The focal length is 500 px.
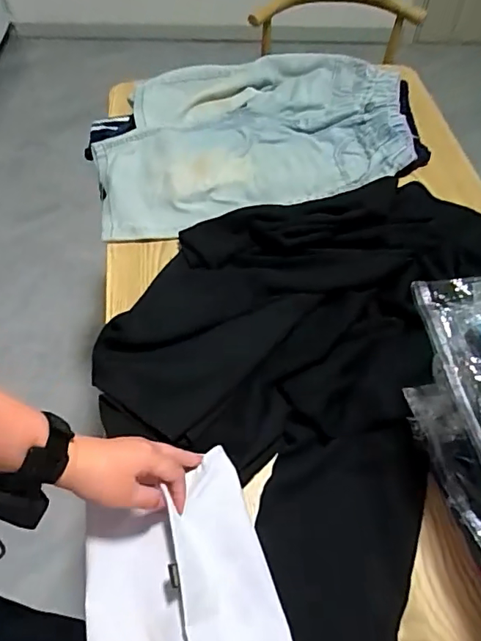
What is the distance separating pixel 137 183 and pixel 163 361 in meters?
0.34

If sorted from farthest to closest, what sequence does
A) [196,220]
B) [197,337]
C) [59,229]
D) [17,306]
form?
[59,229] → [17,306] → [196,220] → [197,337]

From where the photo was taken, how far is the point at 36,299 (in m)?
1.65

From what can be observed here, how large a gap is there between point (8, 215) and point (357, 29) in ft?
6.17

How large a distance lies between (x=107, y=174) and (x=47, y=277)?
953 millimetres

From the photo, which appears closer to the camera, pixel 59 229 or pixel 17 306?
pixel 17 306

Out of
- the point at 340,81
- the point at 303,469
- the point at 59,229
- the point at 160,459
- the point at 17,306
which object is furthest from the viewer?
the point at 59,229

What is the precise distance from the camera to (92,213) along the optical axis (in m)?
1.88

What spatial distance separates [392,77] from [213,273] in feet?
1.75

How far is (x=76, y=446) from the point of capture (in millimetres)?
436

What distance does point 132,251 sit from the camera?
74.2 centimetres

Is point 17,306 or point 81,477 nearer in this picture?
point 81,477

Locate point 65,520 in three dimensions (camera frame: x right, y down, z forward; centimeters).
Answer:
(-41.6, 47.6, 120.2)

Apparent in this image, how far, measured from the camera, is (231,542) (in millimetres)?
494

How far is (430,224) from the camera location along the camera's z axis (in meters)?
0.73

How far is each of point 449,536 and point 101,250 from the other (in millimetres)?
1465

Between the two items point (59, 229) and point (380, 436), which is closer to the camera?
point (380, 436)

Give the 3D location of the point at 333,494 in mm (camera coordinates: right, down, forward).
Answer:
(96, 181, 524)

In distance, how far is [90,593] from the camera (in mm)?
477

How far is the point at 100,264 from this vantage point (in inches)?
66.13

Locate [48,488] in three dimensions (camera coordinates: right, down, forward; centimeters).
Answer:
(-44.8, 39.3, 118.0)

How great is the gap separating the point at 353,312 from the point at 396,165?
0.32 metres

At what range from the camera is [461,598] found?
47.0 cm
